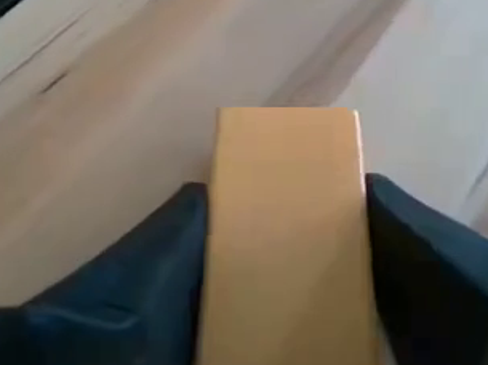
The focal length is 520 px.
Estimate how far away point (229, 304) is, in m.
0.09
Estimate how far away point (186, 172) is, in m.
0.13
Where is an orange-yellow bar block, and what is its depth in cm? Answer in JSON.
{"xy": [284, 226], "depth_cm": 9.4}
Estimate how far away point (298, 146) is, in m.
0.10
